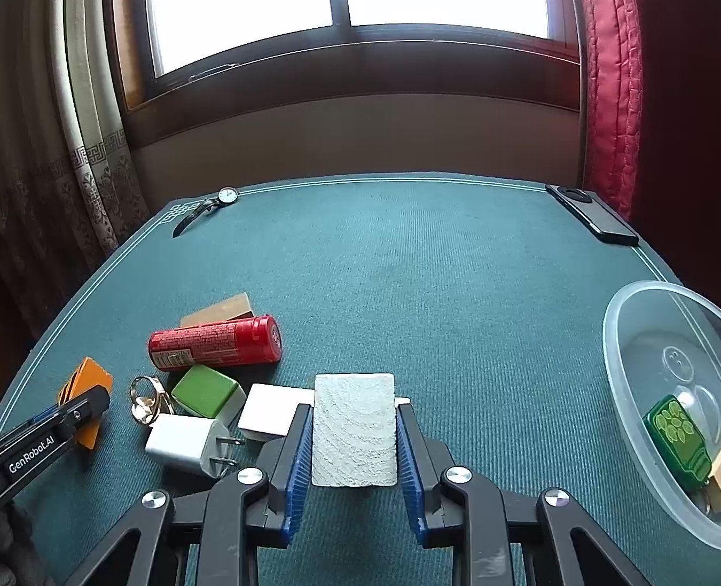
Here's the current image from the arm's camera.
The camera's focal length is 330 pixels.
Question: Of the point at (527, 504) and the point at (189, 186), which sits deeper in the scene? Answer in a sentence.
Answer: It would be the point at (189, 186).

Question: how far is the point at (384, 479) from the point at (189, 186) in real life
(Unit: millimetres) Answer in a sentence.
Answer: The distance is about 805 millimetres.

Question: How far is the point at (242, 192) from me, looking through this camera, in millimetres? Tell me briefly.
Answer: Somewhere near 499 millimetres.

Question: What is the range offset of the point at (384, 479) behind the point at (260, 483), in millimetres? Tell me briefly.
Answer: Roughly 28 millimetres.

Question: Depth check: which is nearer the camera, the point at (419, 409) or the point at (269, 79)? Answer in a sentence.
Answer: The point at (419, 409) is in front.

